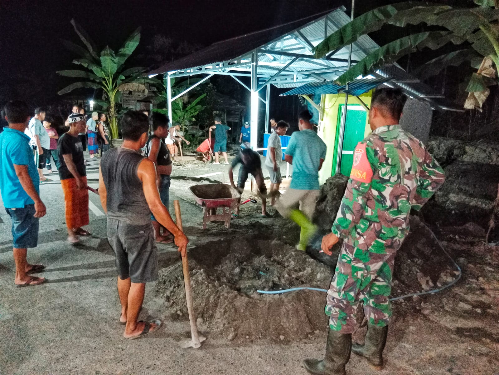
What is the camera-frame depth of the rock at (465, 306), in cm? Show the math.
Opposite edges: (458, 304), (471, 309)
Real size parallel to the image plane ≈ 16.2 cm
Size in pixels = √((471 - 458)² + (309 - 304)²) = 14 px
Focal length ≈ 330 px
Depth = focal length × real size / size in pixels = 330 × 16.2 / 14 = 381.9 cm
